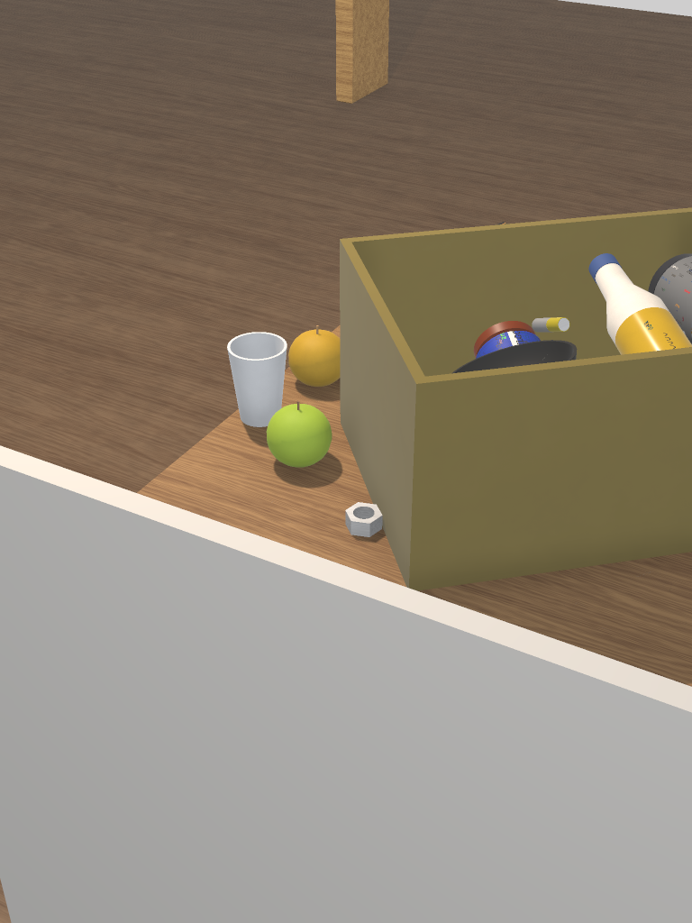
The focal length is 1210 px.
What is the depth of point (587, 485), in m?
1.08
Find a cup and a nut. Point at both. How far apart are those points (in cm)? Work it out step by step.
Cup: pixel (258, 375), depth: about 129.6 cm
Nut: pixel (363, 519), depth: about 116.9 cm
Gap across the image: about 18.6 cm
Depth gap = 129.6 - 116.9 = 12.7 cm
Total distance = sqrt(gap across the image^2 + depth gap^2) = sqrt(18.6^2 + 12.7^2) = 22.5 cm
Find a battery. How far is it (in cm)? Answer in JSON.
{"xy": [550, 324], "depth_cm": 120.4}
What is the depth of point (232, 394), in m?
2.61
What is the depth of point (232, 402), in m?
2.58
